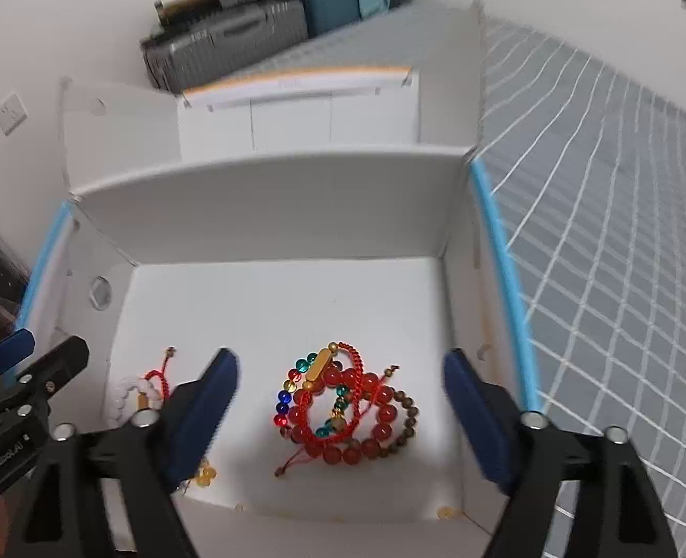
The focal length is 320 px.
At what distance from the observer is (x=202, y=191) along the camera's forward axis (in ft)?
0.697

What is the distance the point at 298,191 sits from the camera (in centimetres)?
21.5

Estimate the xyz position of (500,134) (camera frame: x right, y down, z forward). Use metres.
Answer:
(0.247, -0.224, 0.421)

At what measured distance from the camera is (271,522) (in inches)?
6.85

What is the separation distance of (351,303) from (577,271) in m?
0.242

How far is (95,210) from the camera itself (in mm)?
220

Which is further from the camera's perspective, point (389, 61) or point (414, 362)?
point (389, 61)

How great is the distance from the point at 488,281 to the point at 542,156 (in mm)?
372

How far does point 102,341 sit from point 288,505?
0.745ft

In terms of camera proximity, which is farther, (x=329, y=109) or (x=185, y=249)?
(x=329, y=109)

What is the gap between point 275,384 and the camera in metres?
0.236

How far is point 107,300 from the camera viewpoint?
0.839ft

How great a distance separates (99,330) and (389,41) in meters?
0.884

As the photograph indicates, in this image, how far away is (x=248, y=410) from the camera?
0.743ft

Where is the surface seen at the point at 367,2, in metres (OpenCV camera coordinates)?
(0.080, -0.921, 0.771)

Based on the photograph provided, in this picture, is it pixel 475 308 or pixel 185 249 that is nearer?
pixel 475 308

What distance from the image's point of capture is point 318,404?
223 mm
